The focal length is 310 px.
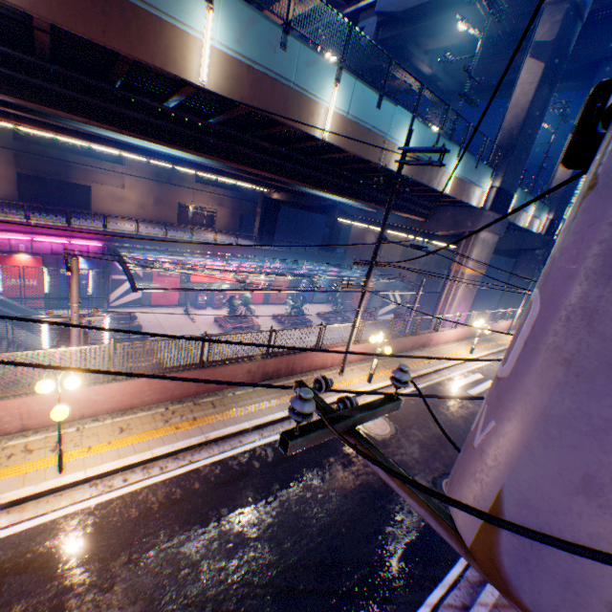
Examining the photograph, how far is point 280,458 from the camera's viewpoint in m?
8.77

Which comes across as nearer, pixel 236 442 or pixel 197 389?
pixel 236 442

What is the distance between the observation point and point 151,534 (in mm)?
6207

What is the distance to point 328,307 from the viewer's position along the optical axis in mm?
44688

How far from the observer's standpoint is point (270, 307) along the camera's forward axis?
128ft

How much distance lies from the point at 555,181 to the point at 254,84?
33.0 metres

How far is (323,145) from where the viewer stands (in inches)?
559

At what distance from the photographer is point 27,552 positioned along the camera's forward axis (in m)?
5.49

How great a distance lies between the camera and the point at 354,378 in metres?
13.7

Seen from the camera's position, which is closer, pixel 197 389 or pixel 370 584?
pixel 370 584

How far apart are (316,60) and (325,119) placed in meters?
1.83

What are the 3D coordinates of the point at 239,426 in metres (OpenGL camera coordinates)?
(-2.02, -3.68, -9.30)

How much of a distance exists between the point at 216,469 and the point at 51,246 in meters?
26.1

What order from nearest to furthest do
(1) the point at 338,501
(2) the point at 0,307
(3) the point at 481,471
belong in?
1. (3) the point at 481,471
2. (1) the point at 338,501
3. (2) the point at 0,307

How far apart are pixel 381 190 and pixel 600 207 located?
2104 centimetres

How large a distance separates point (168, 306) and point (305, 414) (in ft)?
110

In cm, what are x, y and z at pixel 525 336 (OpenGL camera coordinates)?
(75, -10, -104)

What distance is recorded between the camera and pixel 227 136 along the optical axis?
13.2m

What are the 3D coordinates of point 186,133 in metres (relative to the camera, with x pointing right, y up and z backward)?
(-4.67, 6.76, -11.99)

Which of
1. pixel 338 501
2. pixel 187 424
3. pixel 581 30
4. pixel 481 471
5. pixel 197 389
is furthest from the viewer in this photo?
pixel 581 30

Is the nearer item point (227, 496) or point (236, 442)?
point (227, 496)

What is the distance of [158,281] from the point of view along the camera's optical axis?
3041 cm

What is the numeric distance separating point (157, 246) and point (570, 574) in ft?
108
